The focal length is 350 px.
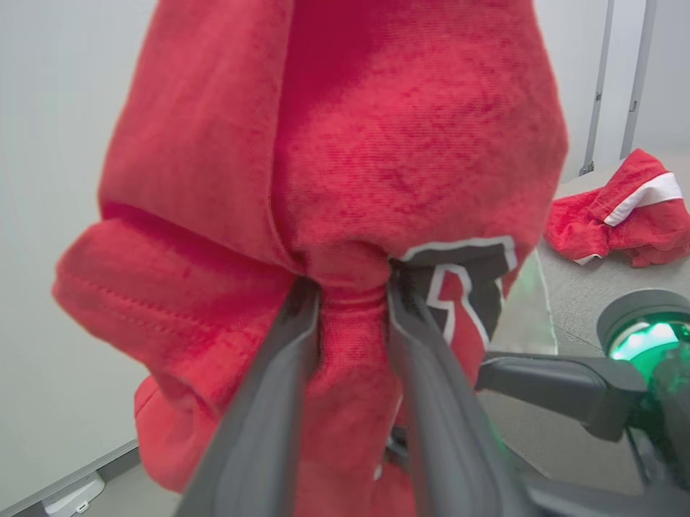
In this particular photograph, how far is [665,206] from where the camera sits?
38.8cm

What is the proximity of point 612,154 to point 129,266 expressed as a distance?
169.7 centimetres

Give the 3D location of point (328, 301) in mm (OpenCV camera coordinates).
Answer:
(-4, 11, 88)

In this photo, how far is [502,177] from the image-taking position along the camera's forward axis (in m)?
0.078

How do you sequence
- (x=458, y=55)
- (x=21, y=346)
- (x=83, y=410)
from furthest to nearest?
1. (x=83, y=410)
2. (x=21, y=346)
3. (x=458, y=55)

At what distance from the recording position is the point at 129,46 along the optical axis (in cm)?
49.1

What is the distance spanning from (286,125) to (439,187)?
36mm

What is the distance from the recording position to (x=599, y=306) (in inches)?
15.84

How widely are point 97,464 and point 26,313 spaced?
13.10 inches

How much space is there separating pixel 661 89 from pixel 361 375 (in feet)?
5.100

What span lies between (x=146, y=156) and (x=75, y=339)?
642 mm

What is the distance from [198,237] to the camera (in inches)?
3.65

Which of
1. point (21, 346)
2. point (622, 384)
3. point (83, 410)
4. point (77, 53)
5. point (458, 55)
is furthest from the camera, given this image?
point (83, 410)

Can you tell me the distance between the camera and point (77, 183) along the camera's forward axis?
0.512 metres

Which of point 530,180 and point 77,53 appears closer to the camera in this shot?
point 530,180

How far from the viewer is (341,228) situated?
2.97 inches

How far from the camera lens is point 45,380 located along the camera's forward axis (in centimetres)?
57.2

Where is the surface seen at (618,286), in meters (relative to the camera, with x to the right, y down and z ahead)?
(0.340, 0.036, 0.415)

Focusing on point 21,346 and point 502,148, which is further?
point 21,346

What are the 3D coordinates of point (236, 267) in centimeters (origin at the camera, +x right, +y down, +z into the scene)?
(-2.8, 0.2, 9.3)

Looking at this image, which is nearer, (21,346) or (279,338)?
(279,338)

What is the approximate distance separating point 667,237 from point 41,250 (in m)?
0.833

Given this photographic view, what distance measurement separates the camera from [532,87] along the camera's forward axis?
7.4 centimetres
